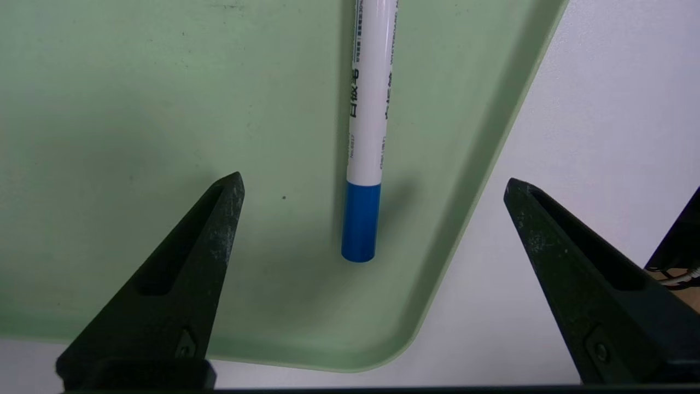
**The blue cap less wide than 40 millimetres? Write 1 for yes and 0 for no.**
1

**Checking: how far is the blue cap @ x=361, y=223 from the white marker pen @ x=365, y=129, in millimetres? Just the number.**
42

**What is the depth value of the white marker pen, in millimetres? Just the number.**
143

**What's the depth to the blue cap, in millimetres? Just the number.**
158

